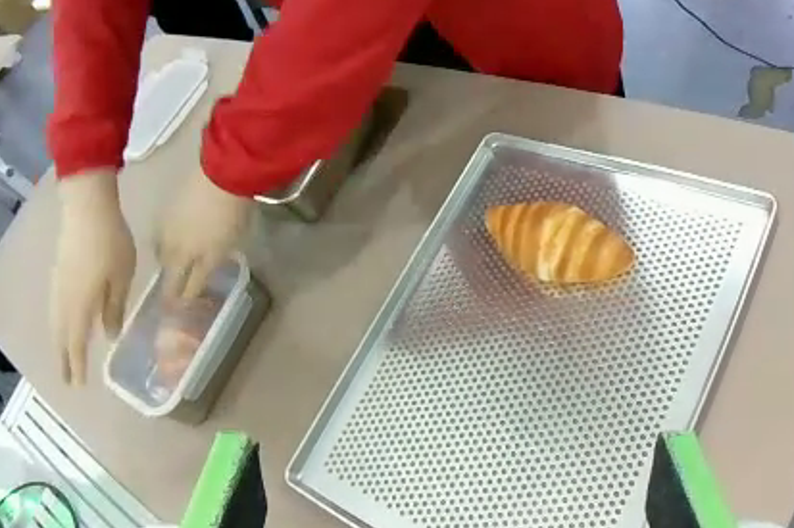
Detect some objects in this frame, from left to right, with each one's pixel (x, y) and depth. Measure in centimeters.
- white plastic lid: [166, 354]; 68.9 cm
- white plastic lid: [168, 95]; 102.4 cm
- croissant: [185, 325]; 70.2 cm
- metal loaf pan: [308, 196]; 73.2 cm
- croissant: [552, 242]; 58.7 cm

